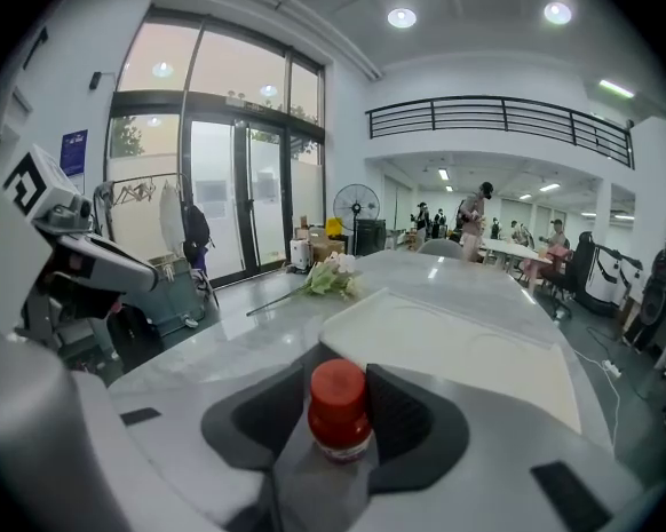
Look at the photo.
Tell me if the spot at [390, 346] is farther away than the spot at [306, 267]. No
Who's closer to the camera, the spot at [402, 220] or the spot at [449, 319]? The spot at [449, 319]
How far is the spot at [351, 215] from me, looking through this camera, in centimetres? 312 cm
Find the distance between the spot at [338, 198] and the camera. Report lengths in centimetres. 286 cm
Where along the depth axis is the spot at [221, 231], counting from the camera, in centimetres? 221 cm
